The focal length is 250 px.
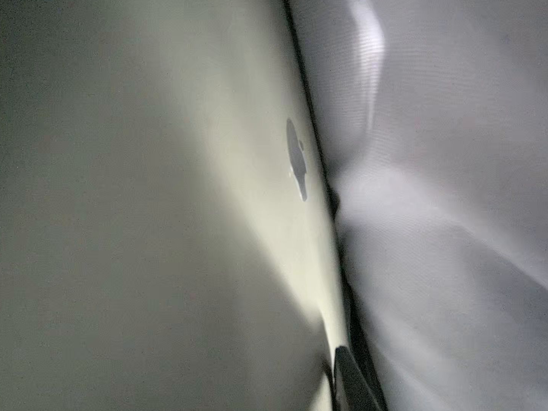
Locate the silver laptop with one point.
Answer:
(177, 220)

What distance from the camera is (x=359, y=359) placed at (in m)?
0.183

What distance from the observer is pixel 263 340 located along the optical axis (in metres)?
0.073

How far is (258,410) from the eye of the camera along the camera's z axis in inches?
2.62

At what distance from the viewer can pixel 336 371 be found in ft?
0.252

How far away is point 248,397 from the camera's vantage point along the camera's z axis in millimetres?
62

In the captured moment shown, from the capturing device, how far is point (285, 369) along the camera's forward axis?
7.9 centimetres
